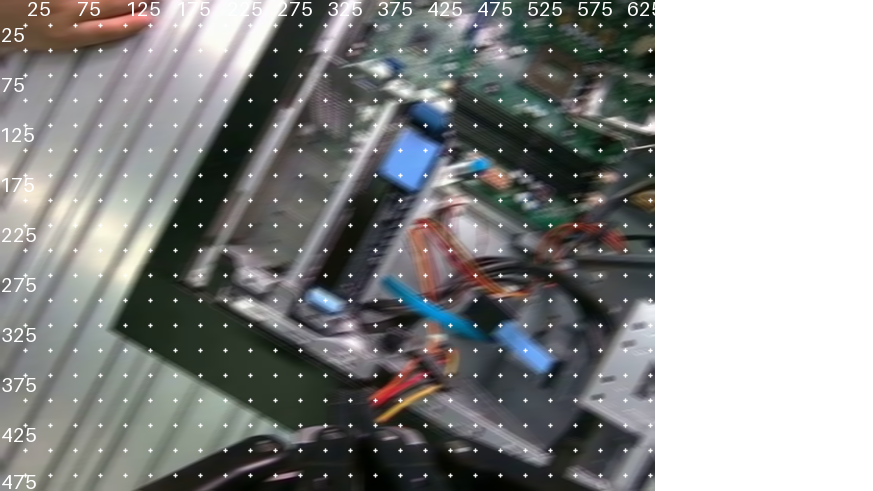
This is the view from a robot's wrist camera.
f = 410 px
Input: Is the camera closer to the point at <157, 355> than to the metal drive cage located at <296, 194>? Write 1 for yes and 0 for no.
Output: 1
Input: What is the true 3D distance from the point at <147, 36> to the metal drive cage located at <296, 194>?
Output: 0.197 m
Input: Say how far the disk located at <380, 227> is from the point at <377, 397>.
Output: 0.082 m
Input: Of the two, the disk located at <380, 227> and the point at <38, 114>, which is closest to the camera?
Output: the disk located at <380, 227>
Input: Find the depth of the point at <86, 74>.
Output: 0.361 m
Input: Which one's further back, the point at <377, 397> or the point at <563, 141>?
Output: the point at <563, 141>
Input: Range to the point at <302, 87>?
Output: 0.194 m
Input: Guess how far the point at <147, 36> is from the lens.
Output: 0.361 m
